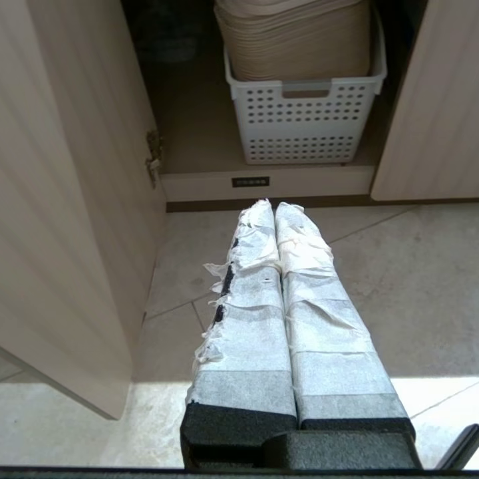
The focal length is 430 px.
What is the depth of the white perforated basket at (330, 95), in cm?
69.3
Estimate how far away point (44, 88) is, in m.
0.408
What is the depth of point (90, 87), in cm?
50.2
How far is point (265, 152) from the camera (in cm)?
82.0
